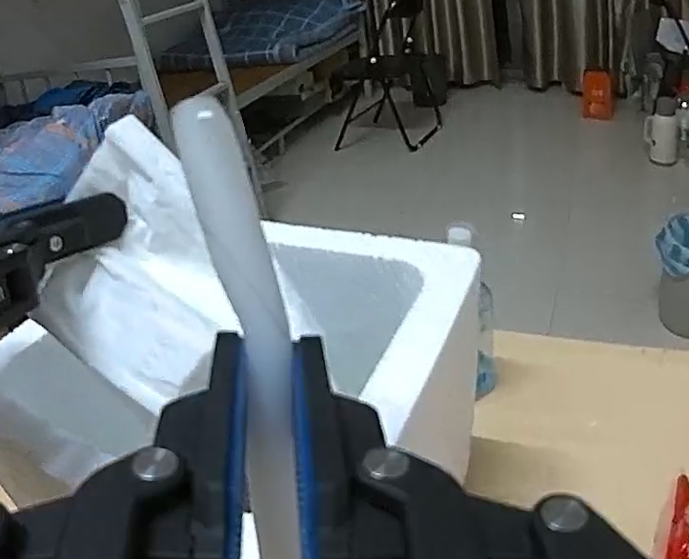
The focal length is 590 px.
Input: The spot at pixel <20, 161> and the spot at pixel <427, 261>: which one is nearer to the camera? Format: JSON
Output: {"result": "spot at pixel <427, 261>"}
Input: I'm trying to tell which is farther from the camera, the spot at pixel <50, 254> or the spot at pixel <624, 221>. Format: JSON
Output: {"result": "spot at pixel <624, 221>"}
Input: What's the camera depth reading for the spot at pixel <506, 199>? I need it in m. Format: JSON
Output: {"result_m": 2.07}
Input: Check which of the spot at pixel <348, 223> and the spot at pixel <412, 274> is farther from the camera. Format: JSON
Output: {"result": "spot at pixel <348, 223>"}
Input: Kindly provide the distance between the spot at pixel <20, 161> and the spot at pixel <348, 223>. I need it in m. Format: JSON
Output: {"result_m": 1.15}
